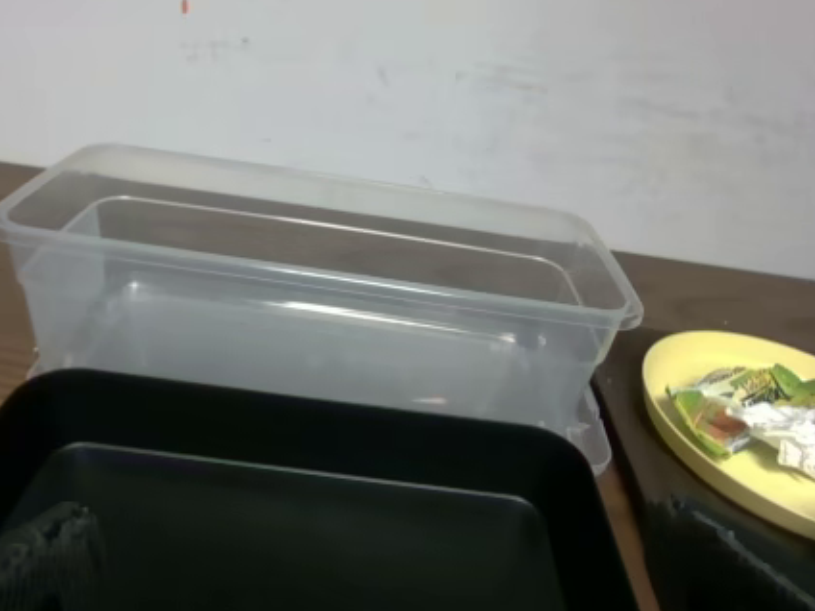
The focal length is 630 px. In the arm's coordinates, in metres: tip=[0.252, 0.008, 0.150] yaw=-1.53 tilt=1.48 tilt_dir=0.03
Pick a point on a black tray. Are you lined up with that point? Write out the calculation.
Black tray: at (327, 527)
Where the gripper would land if lowered vertically: below the picture
Offset right in the picture ≈ 0.007 m
Offset up in the picture ≈ 0.134 m
Picture right, in the arm's axes = (cos(yaw), sin(yaw)) = (cos(-1.53), sin(-1.53)) = (0.041, -0.999)
Picture up, in the arm's axes = (-sin(yaw), cos(yaw)) = (0.999, 0.041)
Move = offset right * picture right + offset up * picture up = 0.007 * (0.041, -0.999) + 0.134 * (0.999, 0.041) = (0.134, -0.001) m
Target = tip + move = (0.252, 0.008) + (0.134, -0.001) = (0.386, 0.007) m
Distance to move = sqrt(0.134^2 + (-0.001)^2) = 0.134 m
Lined up (within 0.02 m)? 0.134 >= 0.02, so no
